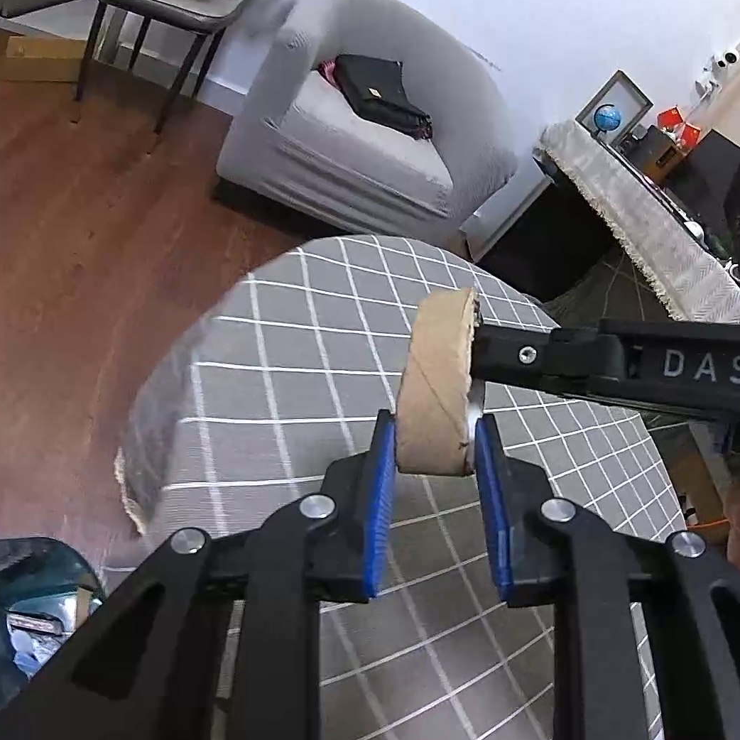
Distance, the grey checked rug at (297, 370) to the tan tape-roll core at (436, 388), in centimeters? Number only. 15.1
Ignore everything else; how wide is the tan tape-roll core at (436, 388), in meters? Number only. 0.018
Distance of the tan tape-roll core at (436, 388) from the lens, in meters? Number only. 0.110
